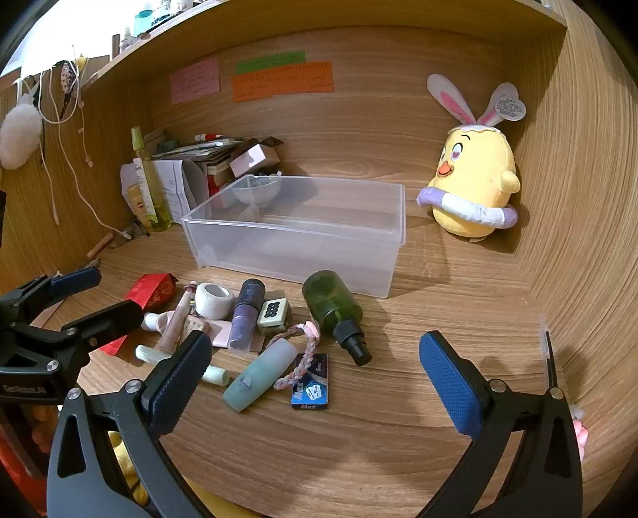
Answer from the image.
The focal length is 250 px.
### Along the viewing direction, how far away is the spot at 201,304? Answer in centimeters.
22.2

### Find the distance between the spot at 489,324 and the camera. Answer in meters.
0.208

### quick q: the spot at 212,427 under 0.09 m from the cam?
nope

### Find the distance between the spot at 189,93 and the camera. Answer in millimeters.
409

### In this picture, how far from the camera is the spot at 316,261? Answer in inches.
9.9

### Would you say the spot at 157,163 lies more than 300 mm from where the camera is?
yep

